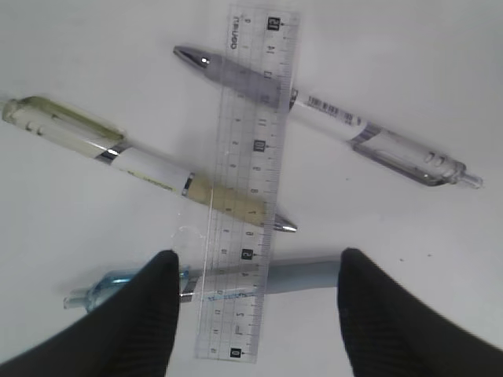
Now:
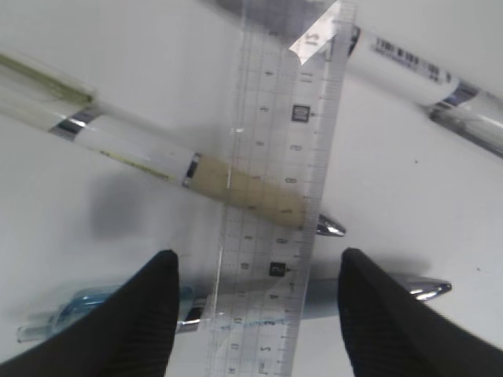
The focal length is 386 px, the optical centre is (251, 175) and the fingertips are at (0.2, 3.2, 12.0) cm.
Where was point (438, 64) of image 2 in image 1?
[352, 113]
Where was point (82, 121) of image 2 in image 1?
[116, 151]
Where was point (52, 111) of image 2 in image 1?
[97, 145]
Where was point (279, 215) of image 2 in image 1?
[247, 215]
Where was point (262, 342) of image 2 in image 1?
[237, 309]
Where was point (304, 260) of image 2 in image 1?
[265, 247]
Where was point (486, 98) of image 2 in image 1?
[388, 134]
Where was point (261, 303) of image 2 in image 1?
[236, 279]
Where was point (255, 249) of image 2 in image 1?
[231, 239]
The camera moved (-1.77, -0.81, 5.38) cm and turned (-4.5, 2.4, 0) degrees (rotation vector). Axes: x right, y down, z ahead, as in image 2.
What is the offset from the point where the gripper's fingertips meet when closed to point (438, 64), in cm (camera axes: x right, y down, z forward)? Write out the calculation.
In image 1: (352, 113)
Lens distortion: small
Without the rotation = (352, 113) rotated by (4.5, -2.4, 0) degrees = (336, 82)
Parallax in x = 336 - 438 = -102 px
Pixels from centre = 336 - 251 = 85 px
Depth = (focal length * move right - pixels from centre * move ahead) / parallax = (386 * (-1.77) - 85 * 5.38) / (-102) = (-683.22 - 457.3) / (-102) = -1140.52 / (-102) = 11.2 cm
Right of the camera = (x - centre x) * depth / focal length = (438 - 251) * 11.2 / 386 = 5.4 cm
Down from the camera = (y - centre y) * depth / focal length = (64 - 175) * 11.2 / 386 = -3.2 cm
Offset = (right, down, depth) - fingertips = (5.4, -3.2, 11.2) - (0.2, 3.2, 12.0) = (5.2, -6.4, -0.8) cm
If I closed now, would that point be between the fingertips? no
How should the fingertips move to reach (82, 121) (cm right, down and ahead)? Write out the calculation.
In image 1: (116, 151)
Lens distortion: small
Without the rotation = (116, 151) rotated by (4.5, -2.4, 0) degrees = (96, 120)
Parallax in x = 96 - 82 = 14 px
Pixels from centre = 96 - 251 = -155 px
Depth = (focal length * move right - pixels from centre * move ahead) / parallax = (386 * (-1.77) - (-155) * 5.38) / 14 = (-683.22 - (-833.9)) / 14 = 150.68 / 14 = 10.8 cm
Right of the camera = (x - centre x) * depth / focal length = (82 - 251) * 10.8 / 386 = -4.7 cm
Down from the camera = (y - centre y) * depth / focal length = (121 - 175) * 10.8 / 386 = -1.5 cm
Offset = (right, down, depth) - fingertips = (-4.7, -1.5, 10.8) - (0.2, 3.2, 12.0) = (-4.9, -4.7, -1.2) cm
If I closed now, would that point be between the fingertips? no
